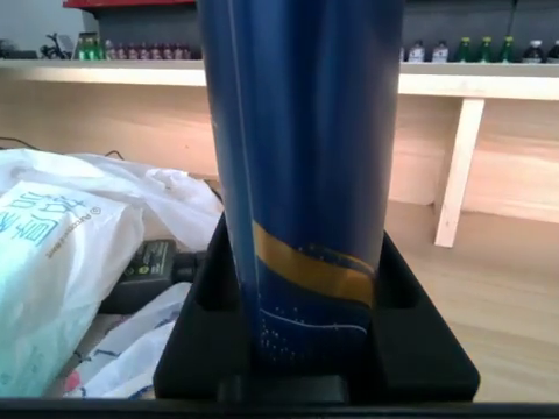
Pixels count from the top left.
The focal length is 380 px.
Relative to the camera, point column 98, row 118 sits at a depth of 25.1in.
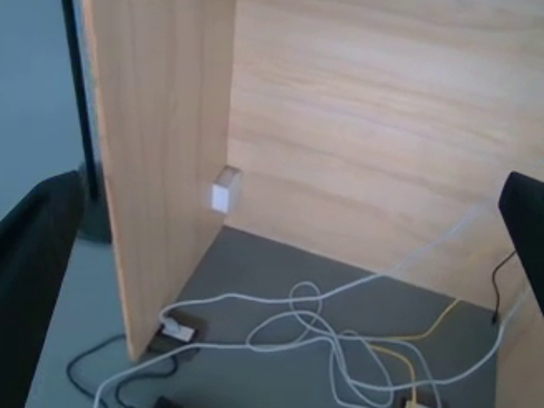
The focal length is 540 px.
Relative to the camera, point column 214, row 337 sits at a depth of 51.0in.
